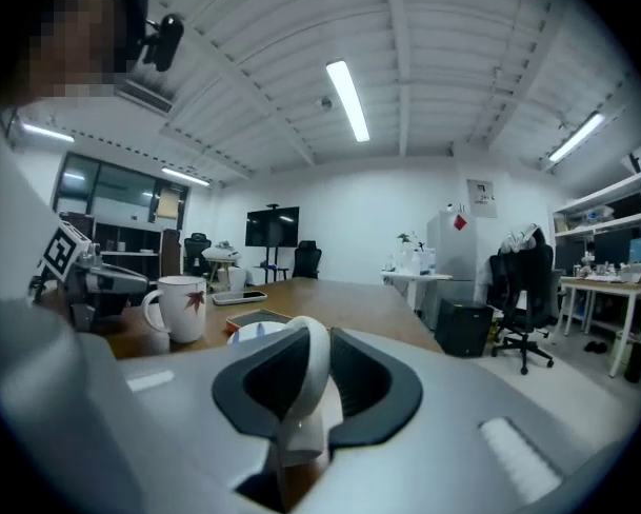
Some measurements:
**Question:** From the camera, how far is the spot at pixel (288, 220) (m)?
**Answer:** 2.71

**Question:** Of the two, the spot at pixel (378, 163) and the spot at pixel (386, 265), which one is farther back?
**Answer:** spot at pixel (378, 163)

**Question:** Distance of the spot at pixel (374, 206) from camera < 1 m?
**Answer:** No

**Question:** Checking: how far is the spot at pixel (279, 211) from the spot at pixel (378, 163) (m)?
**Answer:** 2.02

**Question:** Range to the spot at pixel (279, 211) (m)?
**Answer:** 2.80

